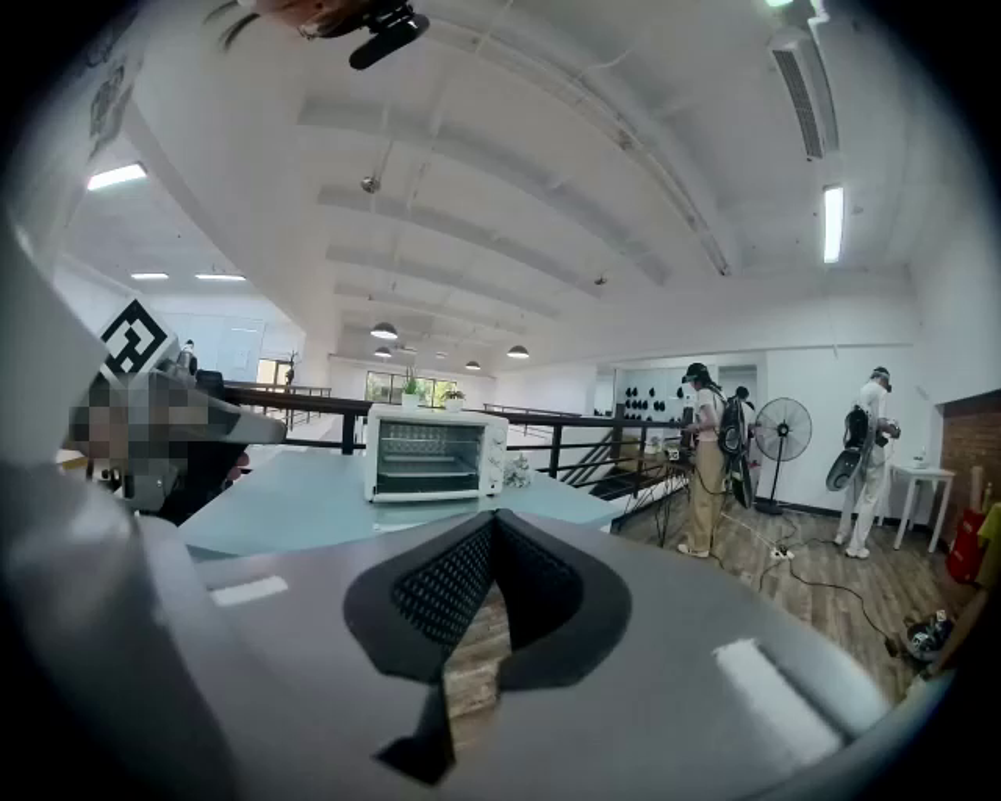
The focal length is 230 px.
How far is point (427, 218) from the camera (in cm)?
285.4
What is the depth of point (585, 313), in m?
5.096
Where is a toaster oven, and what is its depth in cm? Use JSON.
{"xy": [432, 452], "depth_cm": 88.2}
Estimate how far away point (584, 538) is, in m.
0.074
